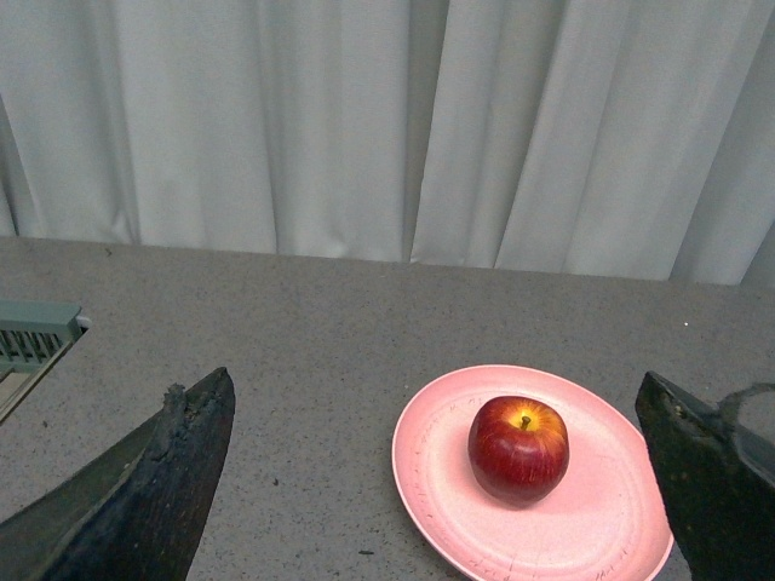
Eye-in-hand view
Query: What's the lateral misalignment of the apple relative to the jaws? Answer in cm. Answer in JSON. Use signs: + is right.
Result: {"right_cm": 8.8}
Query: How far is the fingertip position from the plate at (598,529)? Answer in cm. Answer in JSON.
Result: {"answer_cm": 35.2}
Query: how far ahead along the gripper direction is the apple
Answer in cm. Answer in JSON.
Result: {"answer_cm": 18.2}
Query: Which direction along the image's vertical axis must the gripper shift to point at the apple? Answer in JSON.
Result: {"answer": "down"}
